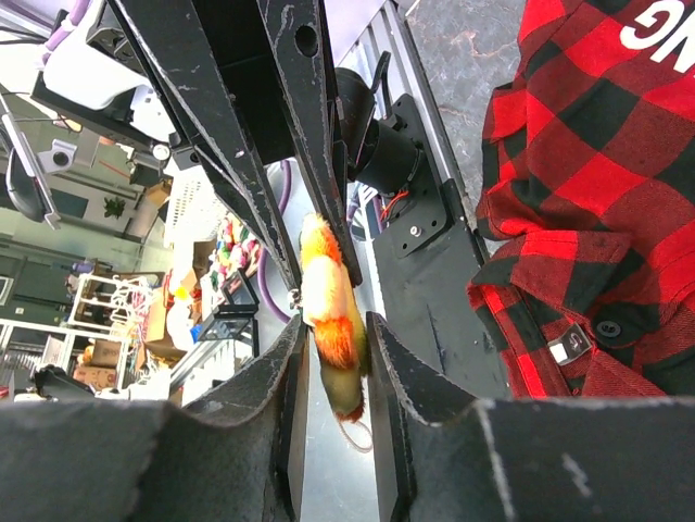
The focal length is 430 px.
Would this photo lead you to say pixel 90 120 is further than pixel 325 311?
Yes

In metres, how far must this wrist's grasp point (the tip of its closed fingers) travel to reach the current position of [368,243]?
0.339

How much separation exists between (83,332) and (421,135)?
12.473ft

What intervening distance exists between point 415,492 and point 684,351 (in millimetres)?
222

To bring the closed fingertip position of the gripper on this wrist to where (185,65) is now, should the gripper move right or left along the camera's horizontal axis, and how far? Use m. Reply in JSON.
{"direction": "left", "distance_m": 0.047}

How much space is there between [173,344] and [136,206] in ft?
10.079

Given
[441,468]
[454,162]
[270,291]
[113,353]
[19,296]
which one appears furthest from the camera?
[19,296]

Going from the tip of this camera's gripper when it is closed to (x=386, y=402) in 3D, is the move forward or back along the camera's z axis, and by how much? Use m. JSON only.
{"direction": "back", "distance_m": 0.058}

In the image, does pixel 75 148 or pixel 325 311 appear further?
pixel 75 148

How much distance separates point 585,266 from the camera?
9.94 inches

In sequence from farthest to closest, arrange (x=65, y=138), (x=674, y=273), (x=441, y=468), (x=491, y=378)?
(x=65, y=138)
(x=491, y=378)
(x=674, y=273)
(x=441, y=468)

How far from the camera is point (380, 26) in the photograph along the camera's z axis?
0.600 m

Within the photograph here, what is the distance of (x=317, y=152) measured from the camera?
13.8 cm

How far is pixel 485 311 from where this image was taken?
321mm

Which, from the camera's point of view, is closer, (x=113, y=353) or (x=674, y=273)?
(x=674, y=273)

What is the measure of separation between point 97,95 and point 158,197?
15.281ft

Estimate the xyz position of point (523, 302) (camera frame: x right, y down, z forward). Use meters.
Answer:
(0.127, 0.029, 0.300)

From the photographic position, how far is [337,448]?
43.3cm

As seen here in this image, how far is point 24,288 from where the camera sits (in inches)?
171.76

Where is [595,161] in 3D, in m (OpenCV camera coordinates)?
(0.164, -0.066, 0.275)

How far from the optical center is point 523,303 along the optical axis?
299mm

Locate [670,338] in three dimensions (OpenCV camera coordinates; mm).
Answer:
(173, 41, 224)

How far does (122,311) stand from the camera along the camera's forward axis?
3689mm

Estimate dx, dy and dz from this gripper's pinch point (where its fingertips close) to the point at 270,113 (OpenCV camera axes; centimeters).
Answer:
(-2.8, -8.1, 2.3)

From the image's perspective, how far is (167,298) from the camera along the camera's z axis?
323.3 centimetres

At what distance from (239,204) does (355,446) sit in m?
0.292
